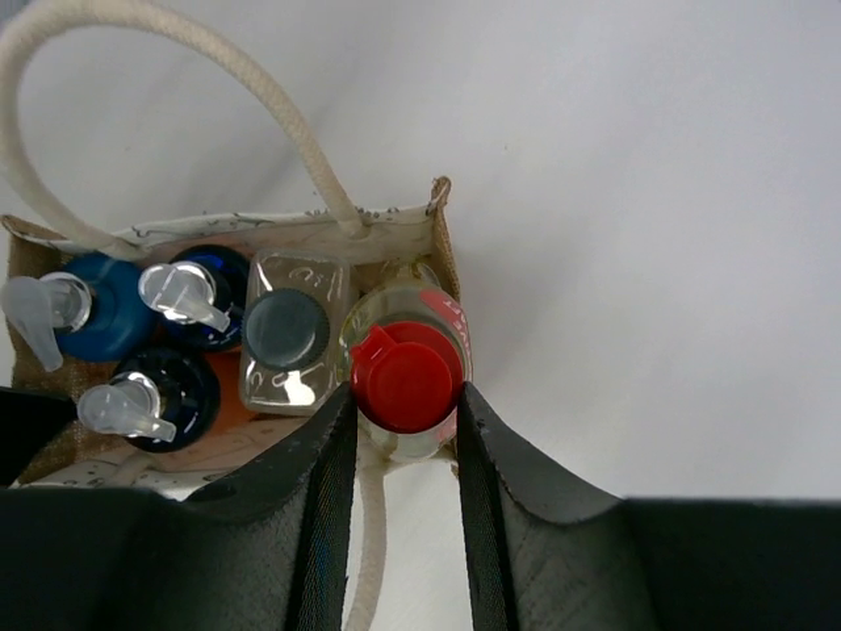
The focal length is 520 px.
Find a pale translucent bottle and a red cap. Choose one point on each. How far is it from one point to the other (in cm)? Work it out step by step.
Pale translucent bottle: at (404, 338), depth ~ 13.2 cm
Red cap: at (408, 375), depth ~ 12.7 cm
Offset across the image ~ 0.9 cm
Depth offset = 13.2 - 12.7 = 0.5 cm
Distance = sqrt(offset across the image**2 + depth offset**2) = sqrt(0.9**2 + 0.5**2) = 1.0 cm
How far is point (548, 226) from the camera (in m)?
0.397
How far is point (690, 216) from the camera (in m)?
0.397
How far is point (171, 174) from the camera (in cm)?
40.1
